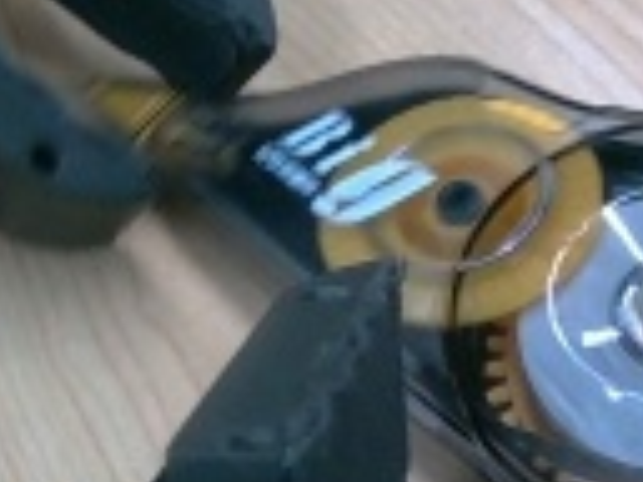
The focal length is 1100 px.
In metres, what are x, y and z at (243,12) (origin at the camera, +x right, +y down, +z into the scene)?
(-0.008, -0.027, 0.138)

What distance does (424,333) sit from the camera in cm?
10.4

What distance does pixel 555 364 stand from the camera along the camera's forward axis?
0.105 meters

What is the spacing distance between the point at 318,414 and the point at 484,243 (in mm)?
35

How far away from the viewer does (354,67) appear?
5.99 inches

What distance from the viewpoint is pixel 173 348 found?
0.133 meters

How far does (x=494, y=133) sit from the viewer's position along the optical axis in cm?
10.9

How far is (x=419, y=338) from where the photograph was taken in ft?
0.342

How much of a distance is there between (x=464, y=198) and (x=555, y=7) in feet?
0.186

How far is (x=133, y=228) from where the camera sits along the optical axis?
145mm

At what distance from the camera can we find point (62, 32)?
0.169 m

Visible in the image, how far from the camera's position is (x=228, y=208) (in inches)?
5.29

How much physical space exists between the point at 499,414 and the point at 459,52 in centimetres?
6.0

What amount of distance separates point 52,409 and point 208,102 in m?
0.041

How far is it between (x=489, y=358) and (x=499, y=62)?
5.4 centimetres

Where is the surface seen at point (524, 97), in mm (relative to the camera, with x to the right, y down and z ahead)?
(21, -15, 112)

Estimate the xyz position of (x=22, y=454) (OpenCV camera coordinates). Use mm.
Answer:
(-32, 24, 130)
